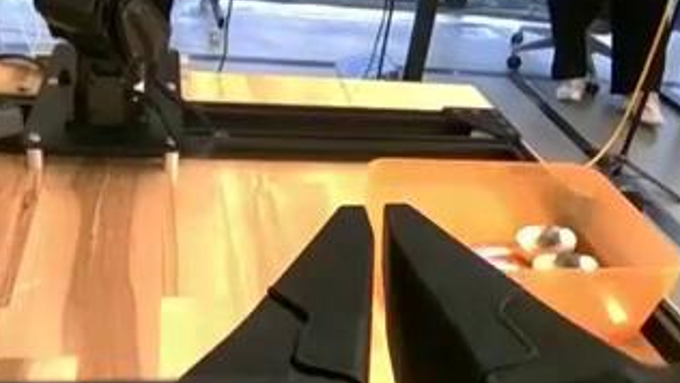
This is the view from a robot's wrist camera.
How far from the camera would you say the spot at x=597, y=175 is?
0.53 m
Checking: how far is the spot at x=461, y=308 from my camera right now?
0.07 m
Tell me the distance from the camera to the spot at x=663, y=166.
2.71 m
From this vantage point, how far off is the spot at x=444, y=72?
3.15 m
